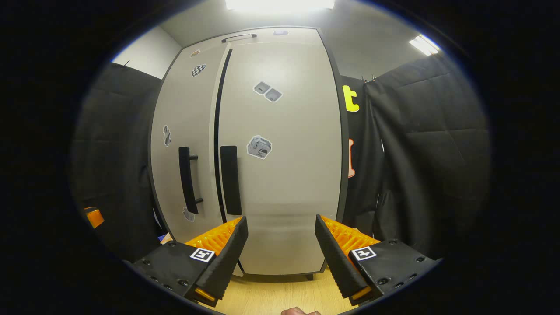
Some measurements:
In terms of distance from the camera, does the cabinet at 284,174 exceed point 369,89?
no
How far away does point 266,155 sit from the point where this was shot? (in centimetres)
about 25.0 centimetres
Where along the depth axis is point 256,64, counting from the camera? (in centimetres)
about 22.7 centimetres
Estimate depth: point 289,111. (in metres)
about 0.249 metres
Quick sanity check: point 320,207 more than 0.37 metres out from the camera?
no
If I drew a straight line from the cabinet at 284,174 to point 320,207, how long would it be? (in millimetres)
about 116 millimetres
